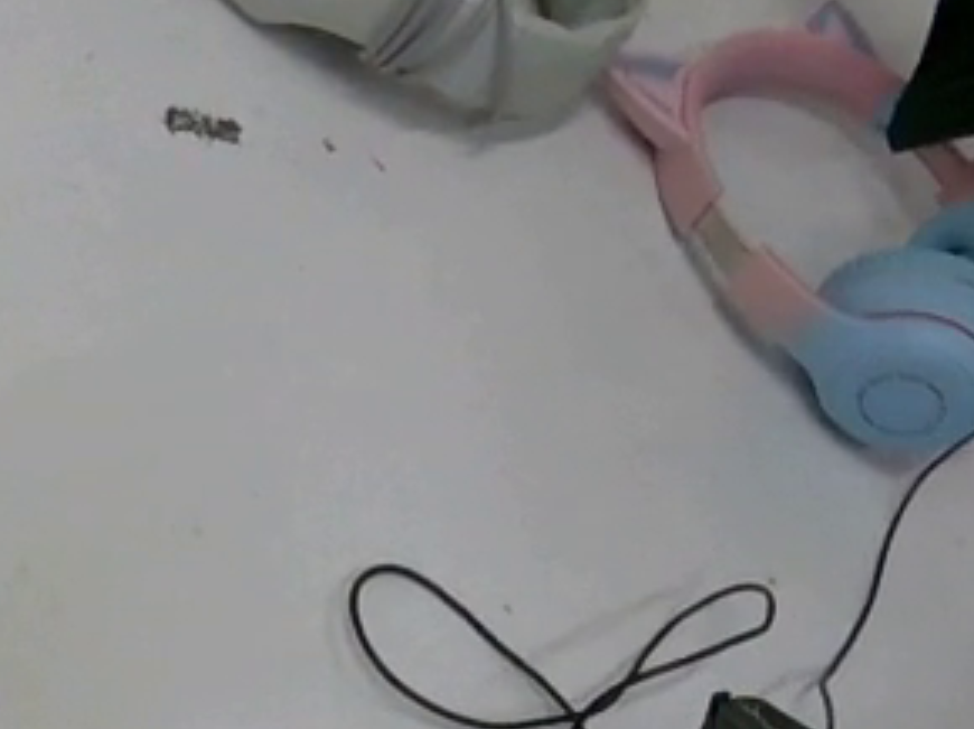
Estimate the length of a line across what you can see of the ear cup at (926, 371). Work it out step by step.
Actual span ≈ 8.6 cm
Endpoints: (865, 256), (963, 439)
Span in the image = sqrt((963 - 865)^2 + (439 - 256)^2) = 208 px
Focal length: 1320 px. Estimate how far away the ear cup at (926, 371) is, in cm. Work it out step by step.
Depth = focal length * actual span / span in the image = 1320 * 8.6 / 208 = 54.6 cm
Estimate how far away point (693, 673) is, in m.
0.466
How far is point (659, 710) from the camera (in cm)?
45.2
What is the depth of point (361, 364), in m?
0.445
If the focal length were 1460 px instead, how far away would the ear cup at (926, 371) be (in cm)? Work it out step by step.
Depth = focal length * actual span / span in the image = 1460 * 8.6 / 208 = 60.4 cm
